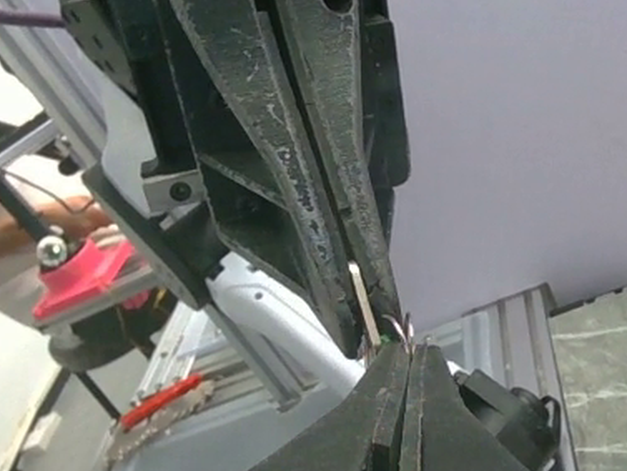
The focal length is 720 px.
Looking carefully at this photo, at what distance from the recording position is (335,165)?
0.158m

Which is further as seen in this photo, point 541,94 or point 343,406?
point 541,94

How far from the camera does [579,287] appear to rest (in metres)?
0.720

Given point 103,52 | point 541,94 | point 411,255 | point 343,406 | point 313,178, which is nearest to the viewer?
point 343,406

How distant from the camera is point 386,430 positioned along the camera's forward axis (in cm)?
9.5

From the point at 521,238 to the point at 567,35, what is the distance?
205 millimetres

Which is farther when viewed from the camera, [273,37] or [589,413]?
[589,413]

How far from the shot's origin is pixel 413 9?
61.4 cm

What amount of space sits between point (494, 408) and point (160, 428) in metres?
0.570

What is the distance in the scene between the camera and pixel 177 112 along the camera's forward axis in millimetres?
213

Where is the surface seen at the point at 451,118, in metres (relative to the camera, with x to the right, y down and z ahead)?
(0.127, -0.106, 0.655)

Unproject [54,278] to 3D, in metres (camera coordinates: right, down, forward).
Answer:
(-0.453, 0.080, 1.383)

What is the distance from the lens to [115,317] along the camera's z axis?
1.404 metres

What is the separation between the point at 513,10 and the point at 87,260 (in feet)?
3.291

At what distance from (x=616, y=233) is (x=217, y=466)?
1.579ft

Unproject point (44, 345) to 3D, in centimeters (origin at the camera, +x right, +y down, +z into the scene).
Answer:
(-114.1, 48.0, 334.2)

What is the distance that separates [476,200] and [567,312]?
143 millimetres

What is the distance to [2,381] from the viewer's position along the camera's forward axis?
9.990 ft

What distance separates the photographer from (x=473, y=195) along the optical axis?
0.691 meters

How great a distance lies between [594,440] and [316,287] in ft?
1.543

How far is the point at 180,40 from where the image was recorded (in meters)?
0.189

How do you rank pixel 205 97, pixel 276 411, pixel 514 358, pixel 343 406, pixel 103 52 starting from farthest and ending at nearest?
pixel 276 411 > pixel 514 358 > pixel 103 52 > pixel 205 97 > pixel 343 406

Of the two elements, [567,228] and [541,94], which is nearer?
[541,94]
